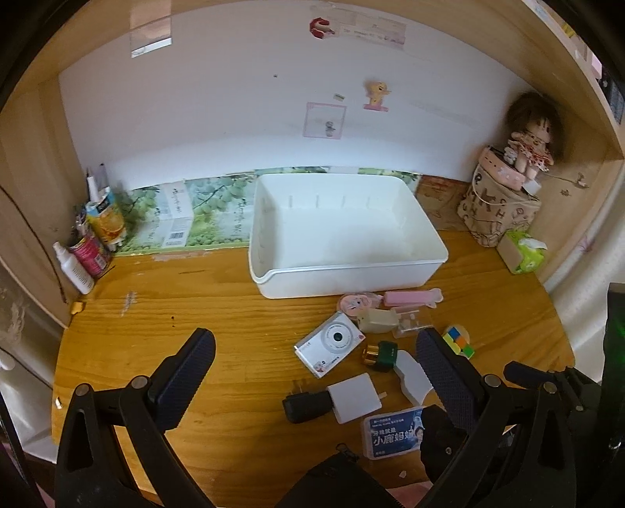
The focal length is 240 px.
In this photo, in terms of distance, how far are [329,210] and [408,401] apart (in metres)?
0.40

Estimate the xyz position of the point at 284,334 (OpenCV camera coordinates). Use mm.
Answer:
(-42, 105, 335)

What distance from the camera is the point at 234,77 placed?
0.29m

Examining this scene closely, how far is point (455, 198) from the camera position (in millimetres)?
550

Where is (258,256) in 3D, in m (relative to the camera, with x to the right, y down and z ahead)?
(-0.085, -0.008, 0.364)

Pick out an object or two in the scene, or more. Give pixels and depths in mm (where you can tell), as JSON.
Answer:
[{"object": "can", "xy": [88, 250]}, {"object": "empty white bin", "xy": [344, 238], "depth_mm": 465}]

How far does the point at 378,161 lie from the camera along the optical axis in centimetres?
45.2

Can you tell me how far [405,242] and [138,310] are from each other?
0.53 meters

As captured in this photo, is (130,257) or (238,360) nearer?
(238,360)

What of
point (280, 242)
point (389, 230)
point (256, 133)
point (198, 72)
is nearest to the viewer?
point (198, 72)

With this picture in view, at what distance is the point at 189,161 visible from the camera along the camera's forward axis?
0.39m

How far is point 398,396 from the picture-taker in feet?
0.92

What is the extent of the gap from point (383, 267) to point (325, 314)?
0.372 feet

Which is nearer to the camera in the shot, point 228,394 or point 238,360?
point 228,394

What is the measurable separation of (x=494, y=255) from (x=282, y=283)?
522 millimetres

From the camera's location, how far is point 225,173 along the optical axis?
16.81 inches

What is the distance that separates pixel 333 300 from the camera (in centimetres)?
37.6

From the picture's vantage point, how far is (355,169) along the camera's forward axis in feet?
1.51
